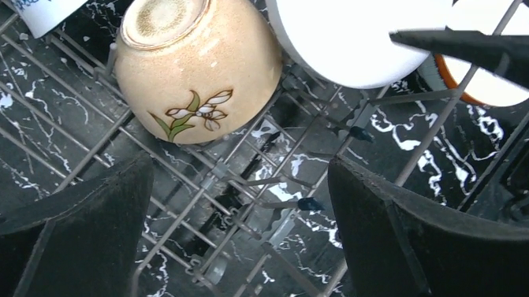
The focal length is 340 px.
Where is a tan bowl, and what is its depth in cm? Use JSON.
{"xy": [198, 61], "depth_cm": 19.0}
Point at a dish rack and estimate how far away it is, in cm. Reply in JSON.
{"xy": [191, 162], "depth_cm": 32.1}
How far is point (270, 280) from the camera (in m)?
0.338
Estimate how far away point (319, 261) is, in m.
0.354
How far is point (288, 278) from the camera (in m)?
0.343
